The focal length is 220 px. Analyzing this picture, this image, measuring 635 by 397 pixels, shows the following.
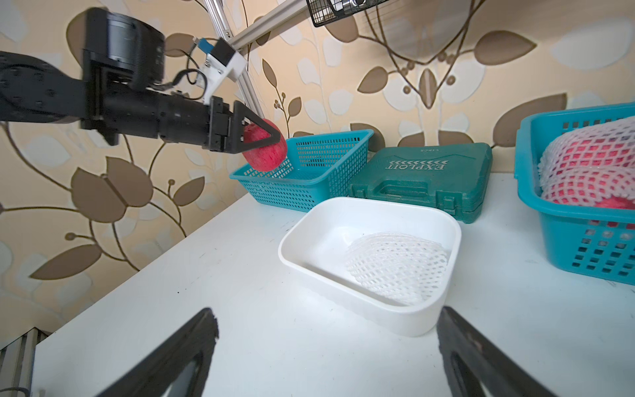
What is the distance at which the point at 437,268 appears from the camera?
0.926 feet

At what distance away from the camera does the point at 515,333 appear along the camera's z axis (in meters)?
0.225

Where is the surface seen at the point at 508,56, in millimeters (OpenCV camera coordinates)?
(320, -223, 383)

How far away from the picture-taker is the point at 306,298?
0.338 metres

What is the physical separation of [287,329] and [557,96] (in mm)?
555

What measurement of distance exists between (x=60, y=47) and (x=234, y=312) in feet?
2.172

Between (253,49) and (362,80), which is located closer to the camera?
(362,80)

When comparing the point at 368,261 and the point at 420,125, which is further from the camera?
the point at 420,125

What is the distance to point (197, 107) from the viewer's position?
30.0cm

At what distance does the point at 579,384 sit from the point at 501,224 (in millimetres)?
196

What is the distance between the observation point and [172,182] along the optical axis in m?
0.666

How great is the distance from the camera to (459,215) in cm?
36.1

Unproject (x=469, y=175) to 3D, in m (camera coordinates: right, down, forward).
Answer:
(0.245, -0.030, 0.372)

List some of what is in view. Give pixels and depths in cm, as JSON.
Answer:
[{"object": "white tub", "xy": [360, 309], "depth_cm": 26.8}]

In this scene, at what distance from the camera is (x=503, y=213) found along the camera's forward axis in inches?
13.89

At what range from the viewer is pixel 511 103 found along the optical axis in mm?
411

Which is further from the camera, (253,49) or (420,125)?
(253,49)

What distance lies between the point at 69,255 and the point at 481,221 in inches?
34.37
